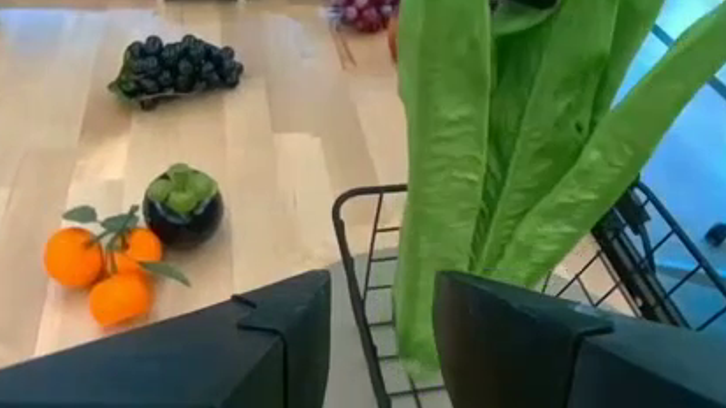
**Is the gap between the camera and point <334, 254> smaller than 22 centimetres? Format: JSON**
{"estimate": false}

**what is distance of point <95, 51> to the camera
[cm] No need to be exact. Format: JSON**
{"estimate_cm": 65}

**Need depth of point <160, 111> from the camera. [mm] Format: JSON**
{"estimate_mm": 584}

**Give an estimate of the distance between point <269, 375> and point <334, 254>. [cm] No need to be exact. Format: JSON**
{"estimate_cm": 43}

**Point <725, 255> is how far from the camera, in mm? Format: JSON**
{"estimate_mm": 1562}

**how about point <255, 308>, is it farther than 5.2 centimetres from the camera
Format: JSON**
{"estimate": true}

